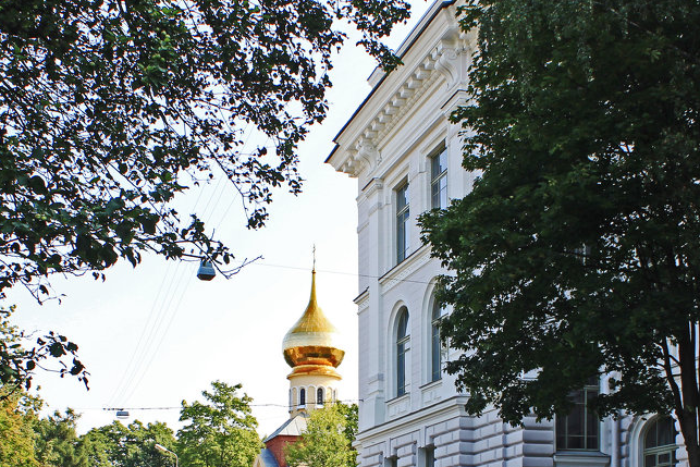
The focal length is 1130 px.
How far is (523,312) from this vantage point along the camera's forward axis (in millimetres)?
19910

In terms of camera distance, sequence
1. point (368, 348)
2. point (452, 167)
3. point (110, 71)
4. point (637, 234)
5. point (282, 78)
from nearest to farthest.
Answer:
point (110, 71) → point (282, 78) → point (637, 234) → point (452, 167) → point (368, 348)

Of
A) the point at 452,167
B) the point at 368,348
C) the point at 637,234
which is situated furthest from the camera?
the point at 368,348

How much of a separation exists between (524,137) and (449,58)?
53.2 ft

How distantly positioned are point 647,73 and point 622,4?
58.4 inches

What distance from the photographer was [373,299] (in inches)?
1674

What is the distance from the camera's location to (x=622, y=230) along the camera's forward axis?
62.4ft

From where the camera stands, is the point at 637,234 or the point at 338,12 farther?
the point at 637,234

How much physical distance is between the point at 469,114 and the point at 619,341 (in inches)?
233

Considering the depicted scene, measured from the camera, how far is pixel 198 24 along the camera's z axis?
38.1 feet

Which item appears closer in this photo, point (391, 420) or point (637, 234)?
point (637, 234)

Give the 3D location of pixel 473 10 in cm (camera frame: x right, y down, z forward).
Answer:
(228, -412, 2124)

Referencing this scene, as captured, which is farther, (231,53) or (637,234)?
(637,234)

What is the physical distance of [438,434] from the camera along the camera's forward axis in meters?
35.5

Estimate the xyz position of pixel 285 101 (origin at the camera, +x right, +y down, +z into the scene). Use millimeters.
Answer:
(-694, -1415, 12250)

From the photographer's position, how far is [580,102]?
61.7 ft

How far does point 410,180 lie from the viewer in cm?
3958

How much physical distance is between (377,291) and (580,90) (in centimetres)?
2410

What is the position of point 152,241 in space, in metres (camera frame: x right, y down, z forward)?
(-1.45, 0.06, 8.27)

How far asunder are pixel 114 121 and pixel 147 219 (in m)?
2.82

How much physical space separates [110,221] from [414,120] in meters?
32.0

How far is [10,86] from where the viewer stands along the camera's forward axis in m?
10.2

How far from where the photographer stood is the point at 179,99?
1095 cm
